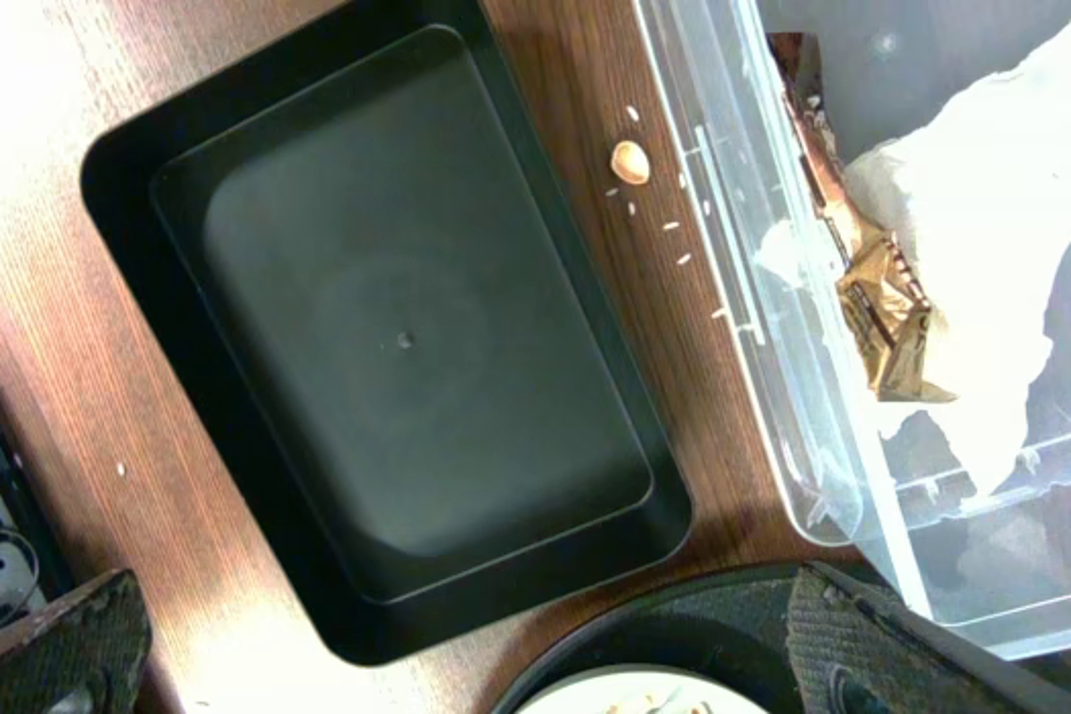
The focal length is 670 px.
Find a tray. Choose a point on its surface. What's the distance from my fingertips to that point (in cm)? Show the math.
Where the fingertips would meet: at (466, 603), depth ≈ 9.5 cm
Tray: at (329, 205), depth ≈ 31.4 cm
Ahead = object depth − fingertip depth = 31.4 − 9.5 = 21.9 cm
Right of the fingertips ≈ -6.7 cm
Down from the fingertips ≈ -11.1 cm
Total distance = √(ahead² + right² + down²) = √(21.9² + (-6.7)² + (-11.1)²) = 25.5 cm
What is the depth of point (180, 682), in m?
0.37
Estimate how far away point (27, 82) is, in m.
0.31
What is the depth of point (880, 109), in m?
0.29
